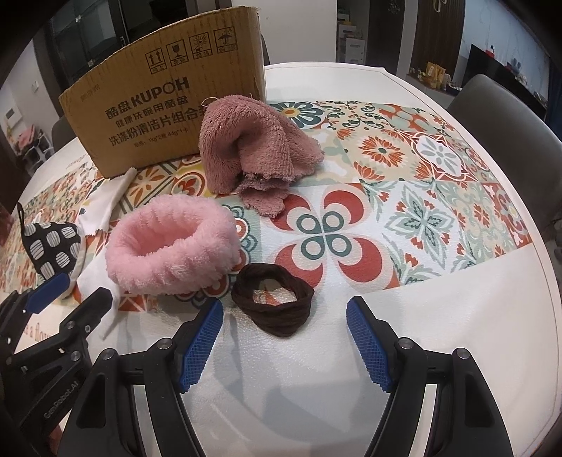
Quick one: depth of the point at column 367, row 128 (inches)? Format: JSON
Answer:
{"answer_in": 9.2}
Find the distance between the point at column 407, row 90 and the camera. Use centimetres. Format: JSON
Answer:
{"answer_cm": 34.1}
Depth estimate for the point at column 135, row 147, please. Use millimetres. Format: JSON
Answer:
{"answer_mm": 188}
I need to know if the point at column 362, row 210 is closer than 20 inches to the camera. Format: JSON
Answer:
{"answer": true}
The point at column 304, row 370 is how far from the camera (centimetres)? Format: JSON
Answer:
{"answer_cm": 11.1}
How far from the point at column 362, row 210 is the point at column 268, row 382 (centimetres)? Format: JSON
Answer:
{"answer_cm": 14.3}
